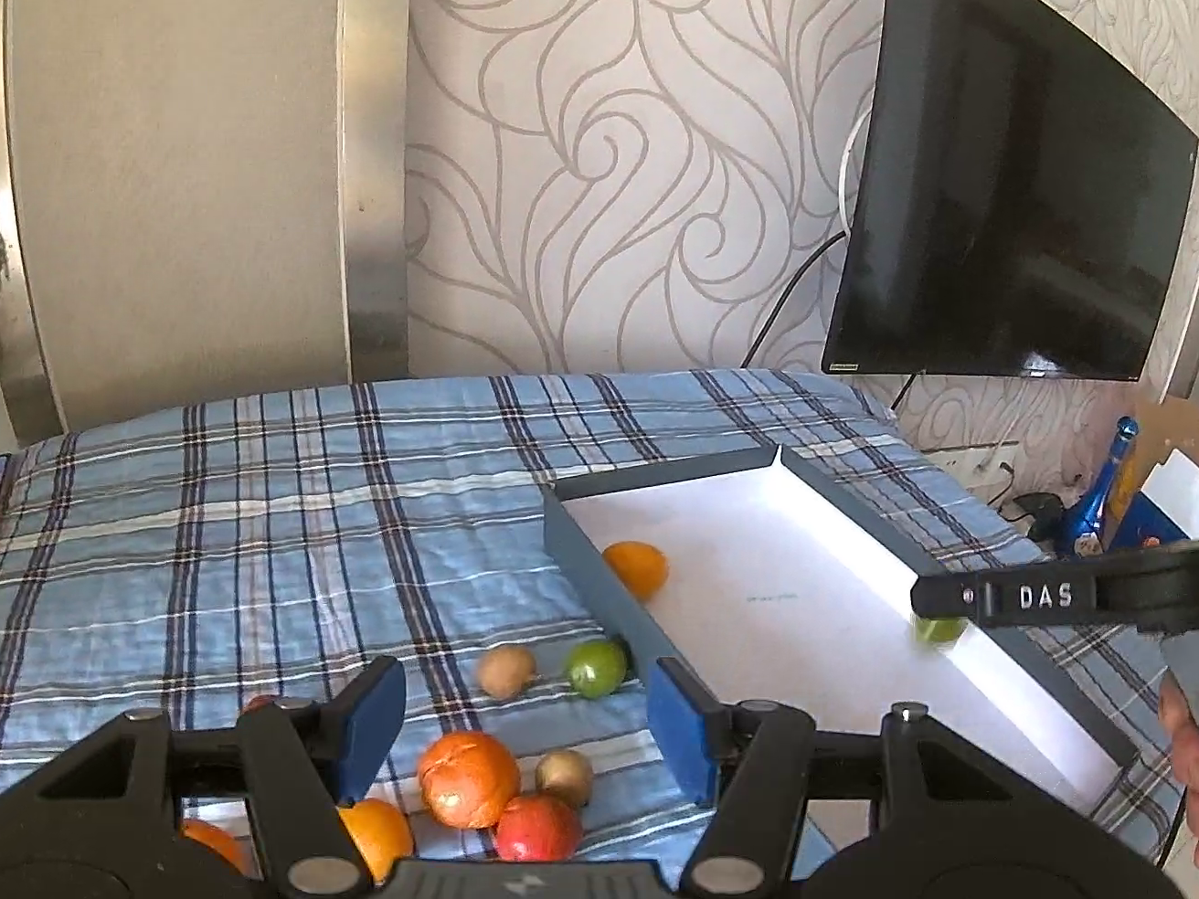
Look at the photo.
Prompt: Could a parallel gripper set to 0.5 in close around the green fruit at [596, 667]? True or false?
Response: False

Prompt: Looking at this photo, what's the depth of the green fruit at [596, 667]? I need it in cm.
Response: ~29.5 cm

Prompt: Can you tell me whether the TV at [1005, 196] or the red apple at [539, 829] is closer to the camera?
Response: The red apple

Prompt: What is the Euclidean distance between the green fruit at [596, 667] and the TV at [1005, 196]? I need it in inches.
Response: ~31.2 in

